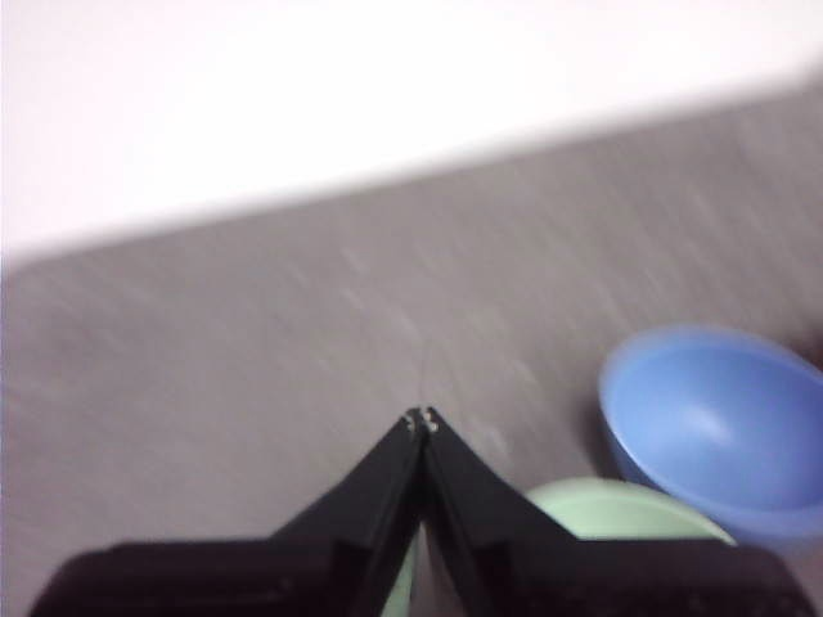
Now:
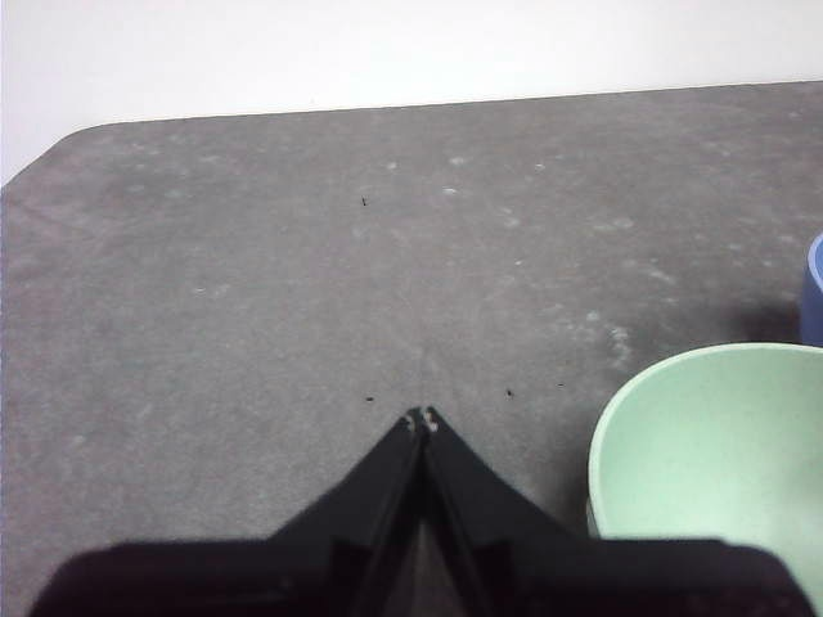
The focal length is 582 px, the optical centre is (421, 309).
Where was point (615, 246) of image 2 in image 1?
[491, 346]
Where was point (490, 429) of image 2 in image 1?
hidden
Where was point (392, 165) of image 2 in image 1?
[304, 278]
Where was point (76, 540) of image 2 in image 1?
out of view
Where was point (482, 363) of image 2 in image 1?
hidden
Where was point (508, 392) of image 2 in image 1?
hidden
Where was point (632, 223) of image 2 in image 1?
[503, 319]
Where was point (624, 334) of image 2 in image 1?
[500, 437]
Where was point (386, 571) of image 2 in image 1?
on the gripper
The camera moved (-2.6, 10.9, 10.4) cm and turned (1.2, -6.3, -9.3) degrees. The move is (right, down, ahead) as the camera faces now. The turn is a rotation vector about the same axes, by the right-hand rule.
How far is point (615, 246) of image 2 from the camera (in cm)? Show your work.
Same point in image 1: (491, 346)
Lens distortion: small
Corrected for the turn = (491, 346) rotated by (-1.2, 6.3, 9.3) degrees = (549, 375)
Shift in y = 375 - 246 = 129 px
Pixels from centre = 375 - 309 = 66 px
Depth = (focal length * move down - pixels from centre * move ahead) / shift = (582 * 10.9 - 66 * 10.4) / 129 = (6343.8 - 686.4) / 129 = 5657.4 / 129 = 43.9 cm
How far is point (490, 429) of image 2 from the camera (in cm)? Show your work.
Same point in image 1: hidden, so can't triangulate
Estimated depth: about 28.8 cm
